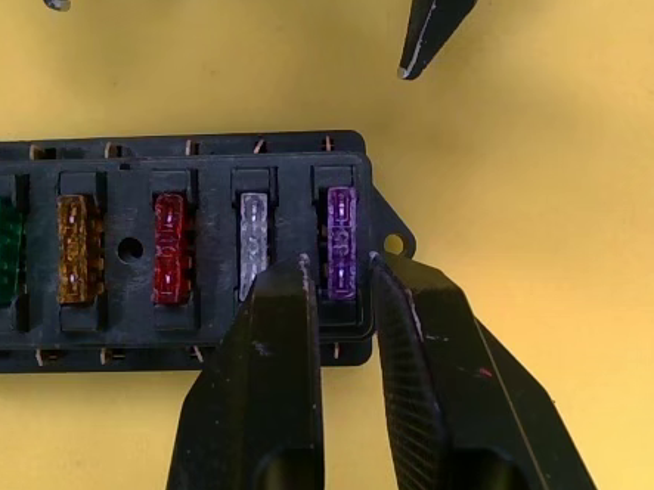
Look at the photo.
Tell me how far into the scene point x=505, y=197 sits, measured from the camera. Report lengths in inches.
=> 5.4
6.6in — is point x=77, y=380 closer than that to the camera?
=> Yes
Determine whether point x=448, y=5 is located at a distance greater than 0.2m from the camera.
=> No
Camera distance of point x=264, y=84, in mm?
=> 135
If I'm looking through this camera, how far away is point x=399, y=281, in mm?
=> 89
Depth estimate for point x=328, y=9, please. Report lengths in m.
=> 0.136
